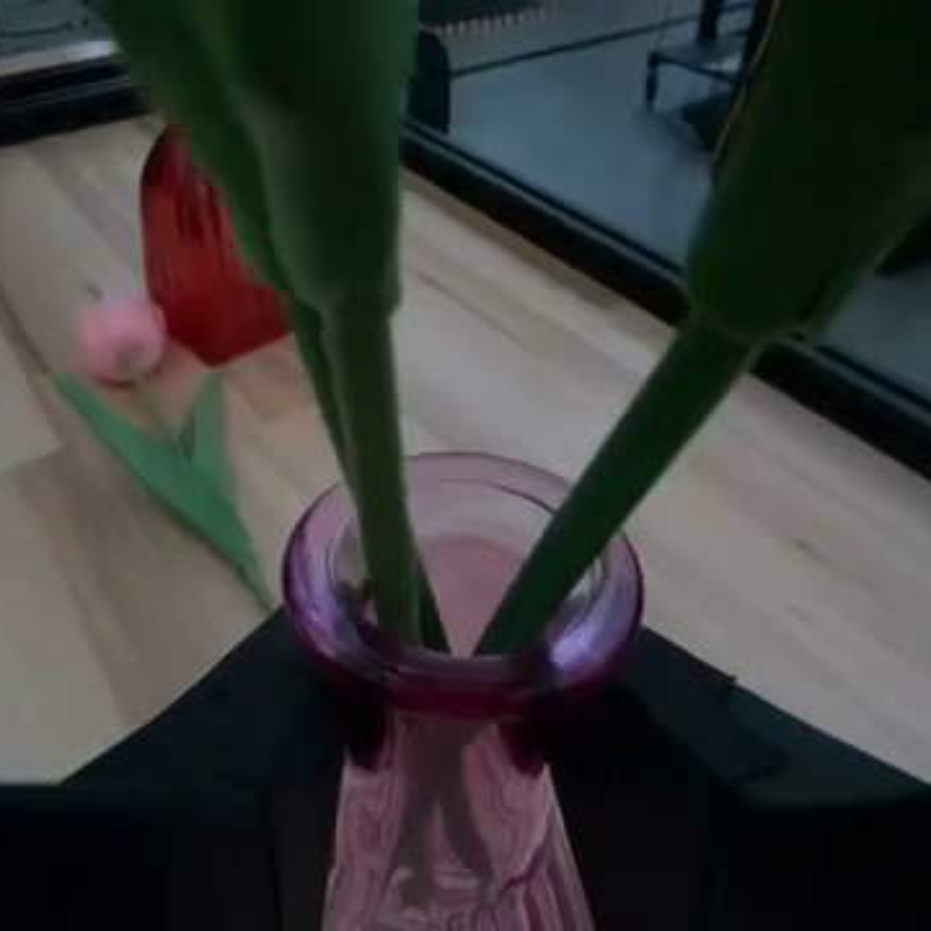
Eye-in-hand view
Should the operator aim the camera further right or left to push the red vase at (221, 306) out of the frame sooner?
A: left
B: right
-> B
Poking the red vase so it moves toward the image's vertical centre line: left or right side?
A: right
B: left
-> B
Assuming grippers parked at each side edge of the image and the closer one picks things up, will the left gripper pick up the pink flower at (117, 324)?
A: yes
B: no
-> A
